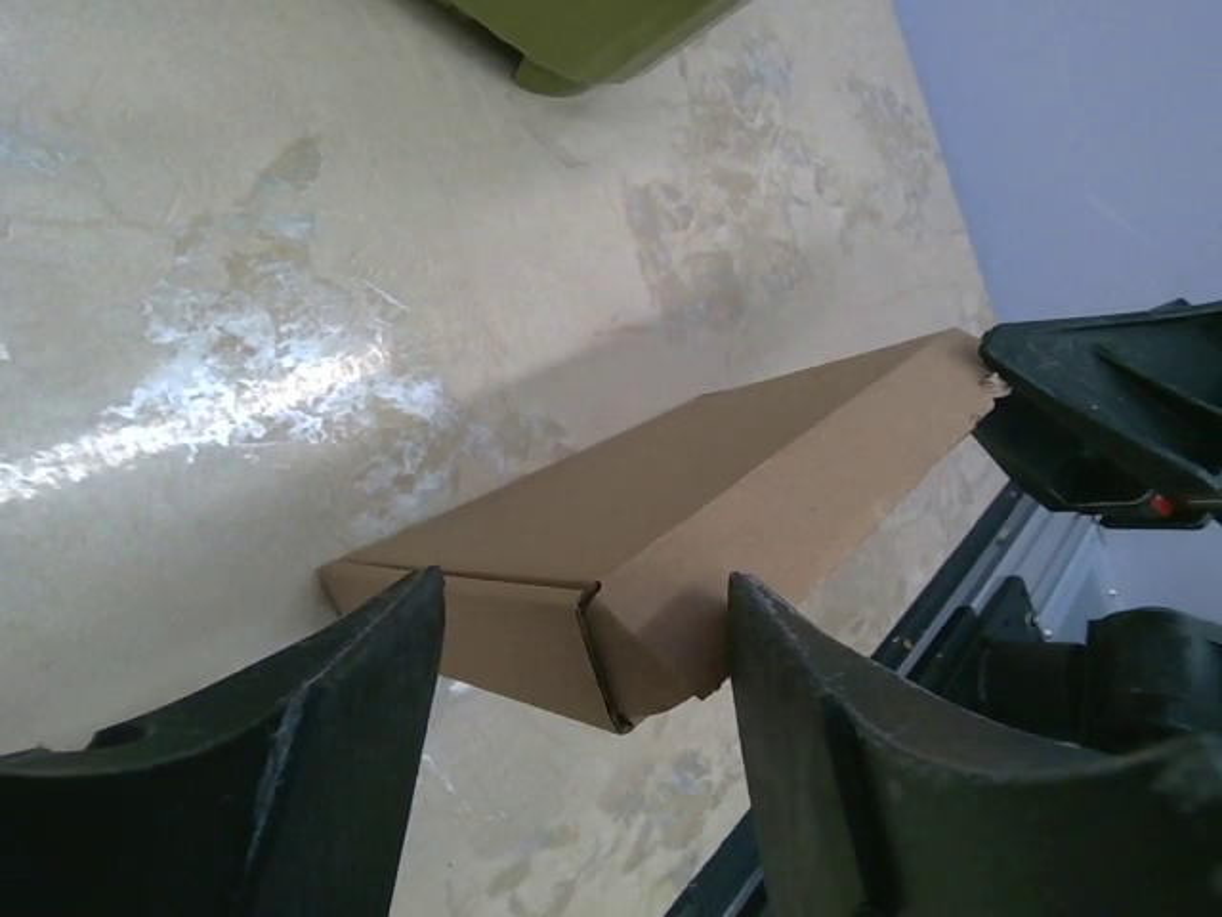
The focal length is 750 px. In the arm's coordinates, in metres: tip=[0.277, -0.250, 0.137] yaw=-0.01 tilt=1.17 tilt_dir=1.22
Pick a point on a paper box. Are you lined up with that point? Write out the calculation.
Paper box: at (587, 568)
Going straight down, the gripper lands at: (578, 587)
Error right in the picture ≈ 0.005 m
Error up in the picture ≈ 0.004 m
Picture right, in the arm's axes = (cos(yaw), sin(yaw)) = (cos(-0.01), sin(-0.01)) = (1.000, -0.010)
Picture up, in the arm's axes = (-sin(yaw), cos(yaw)) = (0.010, 1.000)
Move = error right × picture right + error up × picture up = 0.005 × (1.000, -0.010) + 0.004 × (0.010, 1.000) = (0.005, 0.004) m
Goal = tip + move = (0.277, -0.250) + (0.005, 0.004) = (0.282, -0.246) m
Distance to move = √(0.005² + 0.004²) = 0.006 m
Lined up (within 0.02 m)? 0.006 < 0.02, so yes
